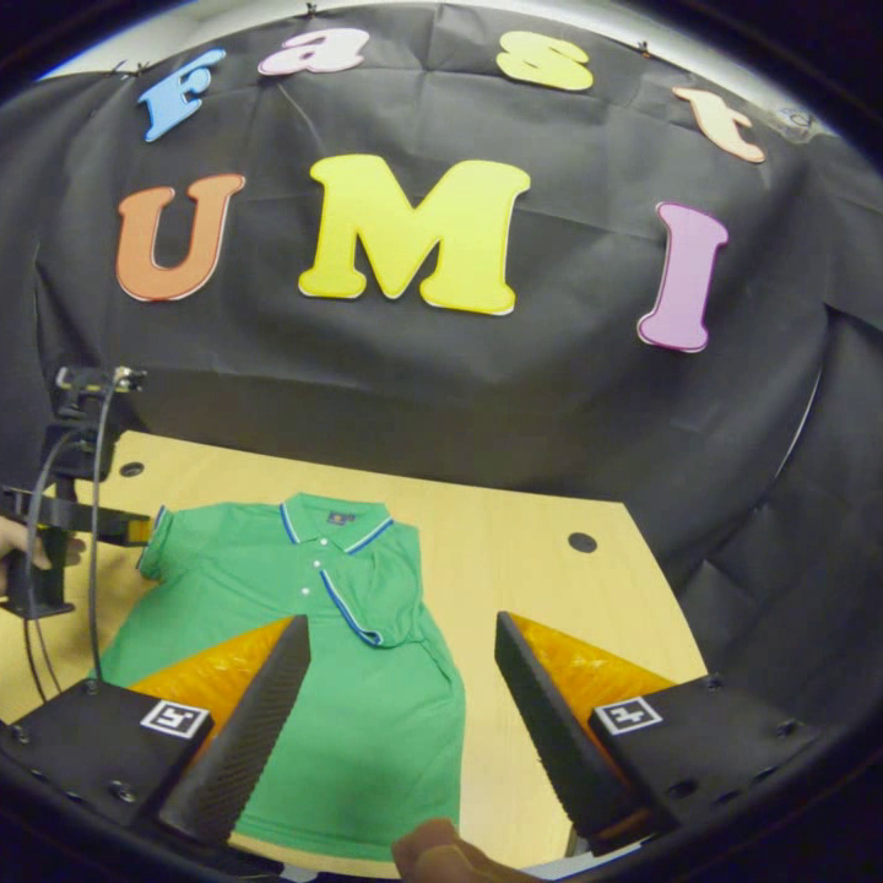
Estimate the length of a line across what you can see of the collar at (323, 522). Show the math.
True size ≈ 16.2 cm
Endpoints: (282, 517), (383, 530)
Apparent size = √((383 − 282)² + (530 − 517)²) = 102 px
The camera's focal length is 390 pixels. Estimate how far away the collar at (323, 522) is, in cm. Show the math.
Depth = focal length × true size ÷ apparent size = 390 × 16.2 ÷ 102 = 61.9 cm
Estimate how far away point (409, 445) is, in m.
0.73
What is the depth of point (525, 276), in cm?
54.4
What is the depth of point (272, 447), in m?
0.77
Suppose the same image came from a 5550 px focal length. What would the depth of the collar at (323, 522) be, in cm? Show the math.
Depth = focal length × true size ÷ apparent size = 5550 × 16.2 ÷ 102 = 881.5 cm
